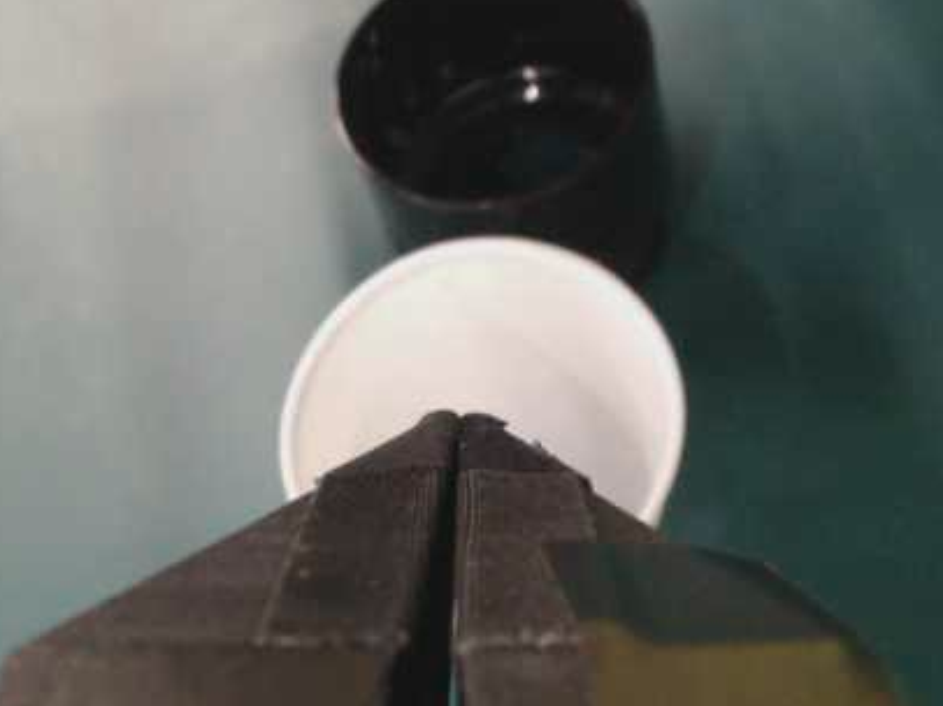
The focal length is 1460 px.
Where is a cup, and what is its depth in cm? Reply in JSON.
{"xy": [495, 80], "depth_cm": 37.2}
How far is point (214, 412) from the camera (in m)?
0.376
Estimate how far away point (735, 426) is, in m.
0.347
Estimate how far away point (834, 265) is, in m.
0.360
